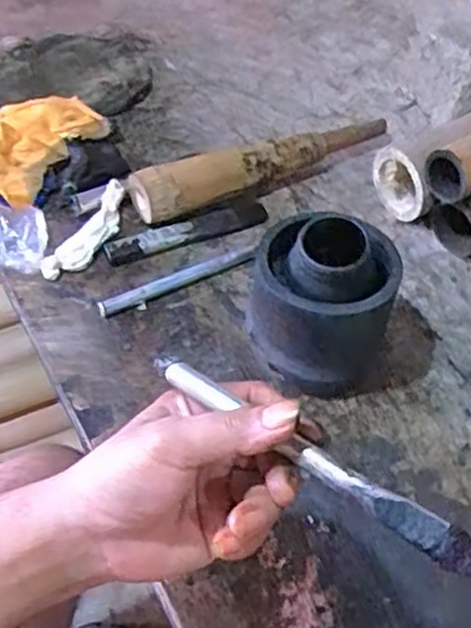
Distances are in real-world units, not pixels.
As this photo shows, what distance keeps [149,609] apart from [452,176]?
693mm

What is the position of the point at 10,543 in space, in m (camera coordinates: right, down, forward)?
(-0.106, 0.108, 0.338)

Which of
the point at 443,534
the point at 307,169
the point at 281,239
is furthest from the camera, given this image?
the point at 307,169

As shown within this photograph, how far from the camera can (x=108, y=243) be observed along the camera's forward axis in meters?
0.640

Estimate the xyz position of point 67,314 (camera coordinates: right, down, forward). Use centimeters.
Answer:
(-14.1, 0.0, 60.1)

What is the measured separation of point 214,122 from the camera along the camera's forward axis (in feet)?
2.568

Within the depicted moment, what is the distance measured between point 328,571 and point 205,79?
0.581 meters

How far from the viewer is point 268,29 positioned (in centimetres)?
91.0

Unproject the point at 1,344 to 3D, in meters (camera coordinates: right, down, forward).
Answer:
(-0.342, 0.044, 1.053)

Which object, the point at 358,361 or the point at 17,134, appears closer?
the point at 358,361

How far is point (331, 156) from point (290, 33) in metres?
0.260

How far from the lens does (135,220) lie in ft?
2.233

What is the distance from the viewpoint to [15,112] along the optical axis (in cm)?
73.7

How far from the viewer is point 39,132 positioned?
0.732 meters

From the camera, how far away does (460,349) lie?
59.9 cm

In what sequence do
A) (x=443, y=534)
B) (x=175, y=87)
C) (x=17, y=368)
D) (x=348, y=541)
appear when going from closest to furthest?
(x=443, y=534)
(x=348, y=541)
(x=175, y=87)
(x=17, y=368)

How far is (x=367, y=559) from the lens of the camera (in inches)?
18.71

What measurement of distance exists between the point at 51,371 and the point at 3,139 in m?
0.287

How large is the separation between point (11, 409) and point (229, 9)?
0.629 metres

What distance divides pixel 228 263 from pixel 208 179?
3.44 inches

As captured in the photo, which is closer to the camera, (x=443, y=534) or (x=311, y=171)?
(x=443, y=534)

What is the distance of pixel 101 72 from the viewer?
80.0 centimetres

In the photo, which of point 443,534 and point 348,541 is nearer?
point 443,534
